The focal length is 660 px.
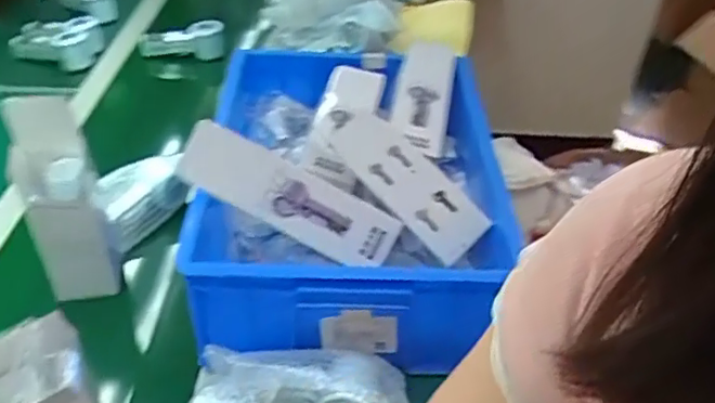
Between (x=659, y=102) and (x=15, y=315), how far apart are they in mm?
2181

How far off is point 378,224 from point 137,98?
0.777 metres

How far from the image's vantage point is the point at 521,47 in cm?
178.5

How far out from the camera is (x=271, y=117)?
94.1cm

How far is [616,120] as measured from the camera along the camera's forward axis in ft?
7.176

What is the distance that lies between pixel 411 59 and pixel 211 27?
46.3 centimetres

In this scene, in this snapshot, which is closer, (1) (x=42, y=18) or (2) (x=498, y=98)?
(1) (x=42, y=18)

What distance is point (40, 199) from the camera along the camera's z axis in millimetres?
711

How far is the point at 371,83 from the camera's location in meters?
0.939

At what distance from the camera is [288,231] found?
73.4cm

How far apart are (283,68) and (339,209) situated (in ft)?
1.061

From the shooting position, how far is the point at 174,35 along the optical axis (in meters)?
1.244

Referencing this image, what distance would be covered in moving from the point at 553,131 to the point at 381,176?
1.441 meters

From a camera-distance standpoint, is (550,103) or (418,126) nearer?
(418,126)

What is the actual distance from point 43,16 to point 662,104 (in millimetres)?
1979

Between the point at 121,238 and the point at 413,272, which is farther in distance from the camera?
the point at 121,238

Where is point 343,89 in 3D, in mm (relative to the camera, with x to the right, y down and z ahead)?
(-19, -154, 910)

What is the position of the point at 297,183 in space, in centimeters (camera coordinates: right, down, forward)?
(-6.4, -1.9, 70.8)

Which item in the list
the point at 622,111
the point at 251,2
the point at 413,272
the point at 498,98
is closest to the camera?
the point at 413,272

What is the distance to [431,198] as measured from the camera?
72.5 cm

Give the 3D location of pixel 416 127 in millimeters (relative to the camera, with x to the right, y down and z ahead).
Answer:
(76, -95, 851)

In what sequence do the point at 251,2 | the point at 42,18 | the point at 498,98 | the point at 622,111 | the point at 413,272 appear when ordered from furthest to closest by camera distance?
1. the point at 622,111
2. the point at 498,98
3. the point at 251,2
4. the point at 42,18
5. the point at 413,272

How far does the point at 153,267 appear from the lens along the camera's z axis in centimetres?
92.0
